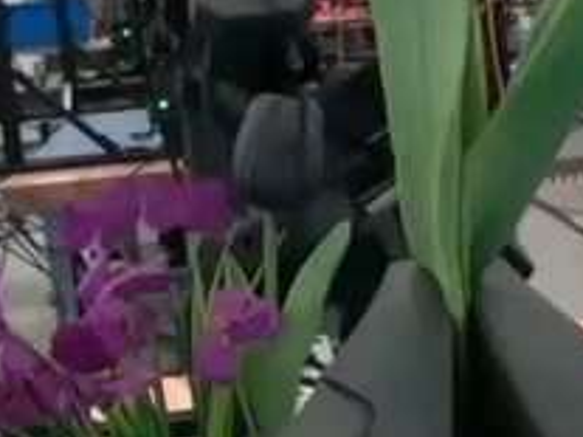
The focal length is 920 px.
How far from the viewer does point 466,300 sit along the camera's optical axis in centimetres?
9.3

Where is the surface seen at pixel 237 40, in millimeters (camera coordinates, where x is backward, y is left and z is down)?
(-446, 26, -88)

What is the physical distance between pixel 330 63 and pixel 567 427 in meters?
0.41

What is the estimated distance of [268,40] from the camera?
446 millimetres

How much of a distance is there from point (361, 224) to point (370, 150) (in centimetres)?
4.0

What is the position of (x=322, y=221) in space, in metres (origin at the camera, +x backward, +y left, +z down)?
(-0.404, -0.014, 0.001)

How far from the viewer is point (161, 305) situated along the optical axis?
0.33 m

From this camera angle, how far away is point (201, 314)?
335 mm

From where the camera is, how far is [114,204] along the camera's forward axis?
1.188 feet

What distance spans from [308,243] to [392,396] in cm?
32.5

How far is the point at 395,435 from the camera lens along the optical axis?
0.216 feet

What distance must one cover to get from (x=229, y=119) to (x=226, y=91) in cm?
1.4

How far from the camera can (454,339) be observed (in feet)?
0.28

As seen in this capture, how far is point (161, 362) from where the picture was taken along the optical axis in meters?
0.32

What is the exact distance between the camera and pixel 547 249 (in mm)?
3890

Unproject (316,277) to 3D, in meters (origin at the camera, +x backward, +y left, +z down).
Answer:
(-0.350, -0.010, 0.022)
